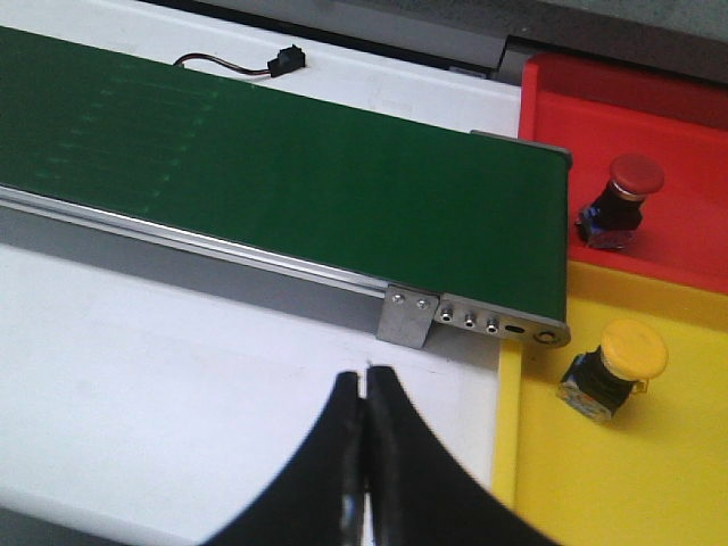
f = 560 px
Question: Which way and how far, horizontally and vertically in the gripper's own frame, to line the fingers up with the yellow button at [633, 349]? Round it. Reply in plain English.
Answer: The alignment correction needed for the yellow button at [633, 349] in the gripper's own frame is 15 centimetres to the right and 9 centimetres down.

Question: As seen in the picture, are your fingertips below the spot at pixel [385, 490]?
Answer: No.

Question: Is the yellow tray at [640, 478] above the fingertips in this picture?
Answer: No.

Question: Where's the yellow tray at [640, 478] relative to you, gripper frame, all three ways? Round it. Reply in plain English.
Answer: The fingertips need to go 17 centimetres to the right, 18 centimetres down and 19 centimetres forward.

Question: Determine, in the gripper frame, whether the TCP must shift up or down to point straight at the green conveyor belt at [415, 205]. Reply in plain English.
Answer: In gripper coordinates, the vertical direction toward the green conveyor belt at [415, 205] is down.

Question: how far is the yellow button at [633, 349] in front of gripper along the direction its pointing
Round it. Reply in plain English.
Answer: Approx. 18 centimetres.

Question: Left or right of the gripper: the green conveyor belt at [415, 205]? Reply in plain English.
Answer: For the green conveyor belt, it's right.

